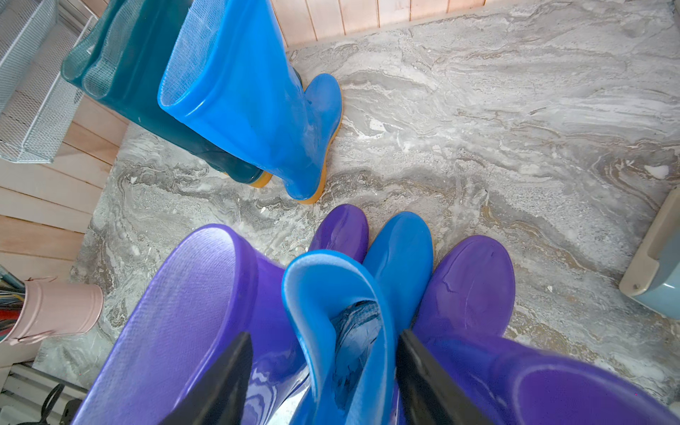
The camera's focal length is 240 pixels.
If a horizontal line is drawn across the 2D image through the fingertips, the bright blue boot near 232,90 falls above it.
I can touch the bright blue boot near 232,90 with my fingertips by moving 80 millimeters left, 82 millimeters up and 156 millimeters forward.
